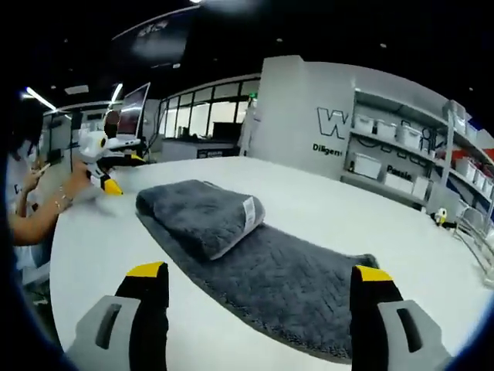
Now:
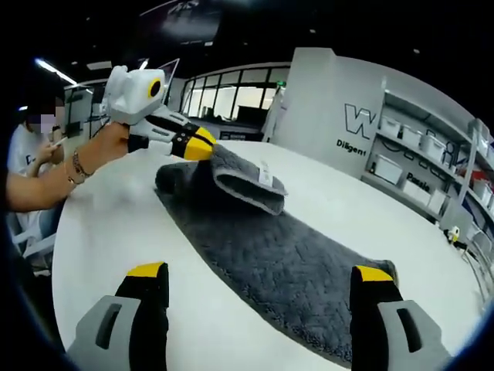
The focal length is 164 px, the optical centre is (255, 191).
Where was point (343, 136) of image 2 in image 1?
[318, 140]
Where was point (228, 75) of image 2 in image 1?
[201, 92]
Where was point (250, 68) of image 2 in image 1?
[222, 83]
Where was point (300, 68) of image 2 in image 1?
[270, 78]
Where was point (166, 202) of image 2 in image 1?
[146, 223]
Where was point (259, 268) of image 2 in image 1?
[236, 276]
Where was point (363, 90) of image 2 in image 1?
[334, 92]
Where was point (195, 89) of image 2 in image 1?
[170, 109]
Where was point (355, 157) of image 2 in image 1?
[332, 158]
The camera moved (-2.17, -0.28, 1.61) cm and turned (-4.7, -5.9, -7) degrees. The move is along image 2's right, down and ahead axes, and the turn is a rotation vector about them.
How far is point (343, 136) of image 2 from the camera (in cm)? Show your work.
Match in image 1: (318, 140)
Lens distortion: too large to triangulate
Depth ≈ 225.2 cm
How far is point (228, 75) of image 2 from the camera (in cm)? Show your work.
Match in image 1: (201, 92)
Lens distortion: too large to triangulate
Depth ≈ 412.7 cm
